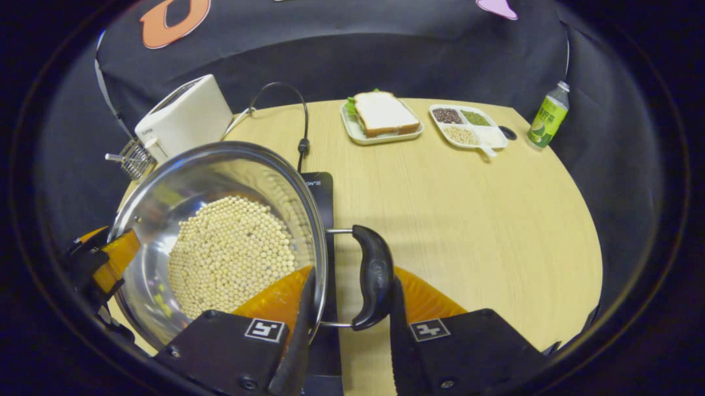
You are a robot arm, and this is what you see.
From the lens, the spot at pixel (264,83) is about 0.466 m away.
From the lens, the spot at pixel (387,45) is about 0.423 m away.
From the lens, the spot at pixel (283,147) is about 0.373 m away.
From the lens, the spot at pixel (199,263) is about 0.179 m away.
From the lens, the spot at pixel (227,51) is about 0.345 m away.
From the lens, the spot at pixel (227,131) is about 0.416 m away.
